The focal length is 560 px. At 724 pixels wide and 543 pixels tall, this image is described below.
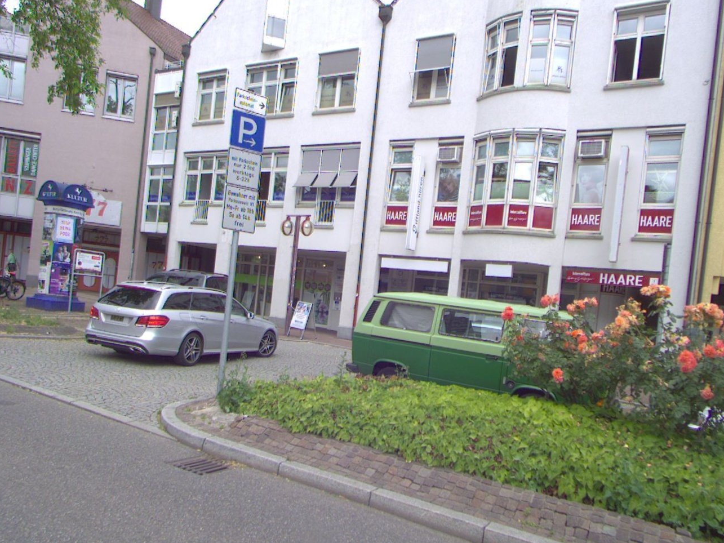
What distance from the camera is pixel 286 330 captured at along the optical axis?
738 inches

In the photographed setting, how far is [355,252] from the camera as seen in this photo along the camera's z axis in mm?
20122

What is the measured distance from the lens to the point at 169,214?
2793 centimetres

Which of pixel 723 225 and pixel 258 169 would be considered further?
pixel 723 225

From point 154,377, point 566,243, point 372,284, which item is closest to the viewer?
point 154,377

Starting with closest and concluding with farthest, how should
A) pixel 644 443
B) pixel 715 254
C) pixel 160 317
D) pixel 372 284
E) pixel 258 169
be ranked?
pixel 644 443, pixel 258 169, pixel 160 317, pixel 715 254, pixel 372 284

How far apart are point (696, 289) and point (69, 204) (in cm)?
1910

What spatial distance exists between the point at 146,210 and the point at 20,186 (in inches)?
237

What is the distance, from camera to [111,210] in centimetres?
2780

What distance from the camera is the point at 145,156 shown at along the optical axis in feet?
92.6

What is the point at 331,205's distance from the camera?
20.9 m

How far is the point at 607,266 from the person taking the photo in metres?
15.9

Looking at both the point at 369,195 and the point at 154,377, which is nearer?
the point at 154,377

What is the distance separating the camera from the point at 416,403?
5874 millimetres

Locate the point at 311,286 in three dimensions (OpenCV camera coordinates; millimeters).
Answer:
(-2195, 637, 24332)

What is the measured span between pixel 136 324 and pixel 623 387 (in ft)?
26.2

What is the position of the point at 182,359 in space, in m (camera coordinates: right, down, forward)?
(-3.41, 1.61, 10.45)

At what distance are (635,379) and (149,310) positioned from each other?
816 cm

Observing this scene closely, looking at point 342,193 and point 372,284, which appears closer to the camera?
point 372,284

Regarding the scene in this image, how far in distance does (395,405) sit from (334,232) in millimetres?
15278

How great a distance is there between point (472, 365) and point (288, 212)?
14247 millimetres

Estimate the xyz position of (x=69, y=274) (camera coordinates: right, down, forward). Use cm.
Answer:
(-981, 10, 1867)

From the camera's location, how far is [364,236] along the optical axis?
19870 millimetres
